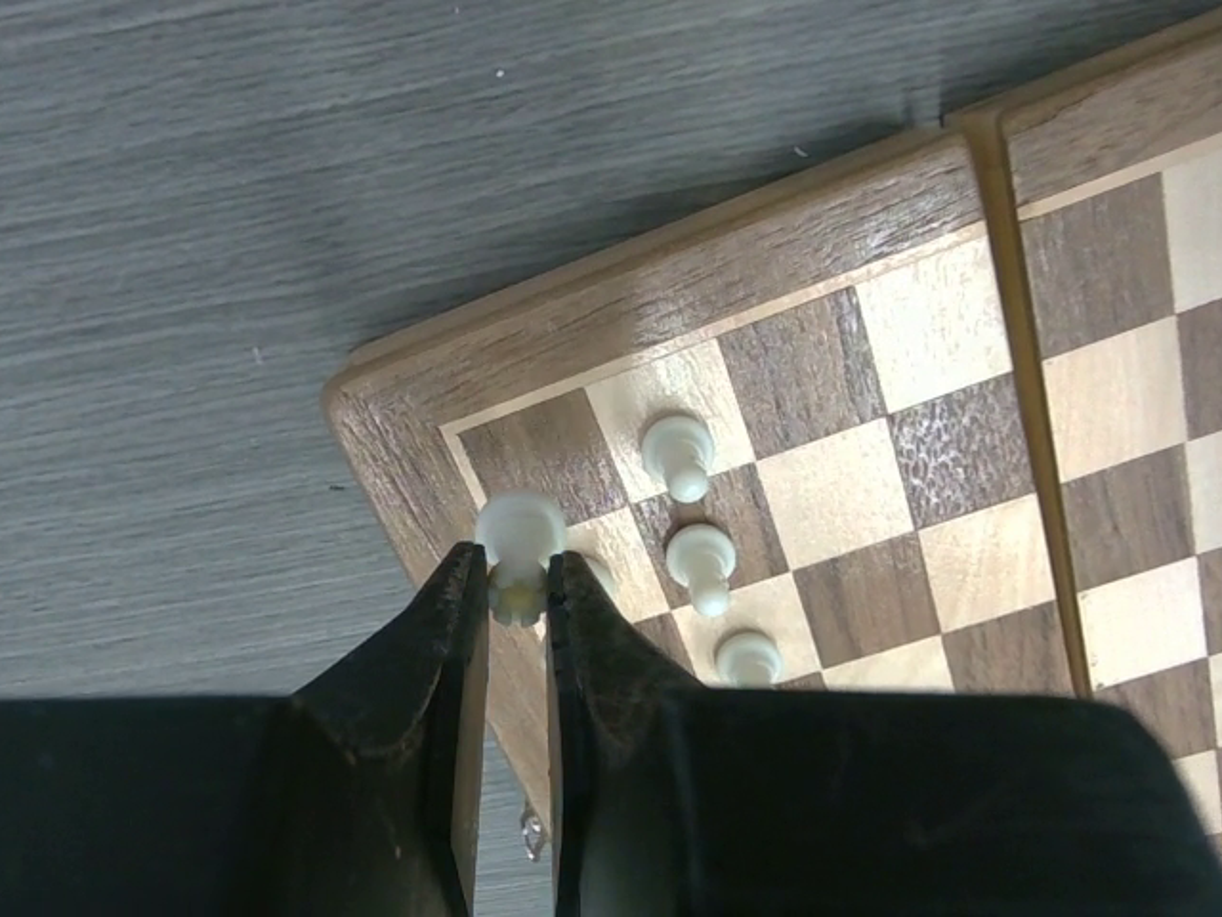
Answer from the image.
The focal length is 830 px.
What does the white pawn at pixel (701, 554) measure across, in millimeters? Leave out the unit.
14

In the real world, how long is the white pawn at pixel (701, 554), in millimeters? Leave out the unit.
21

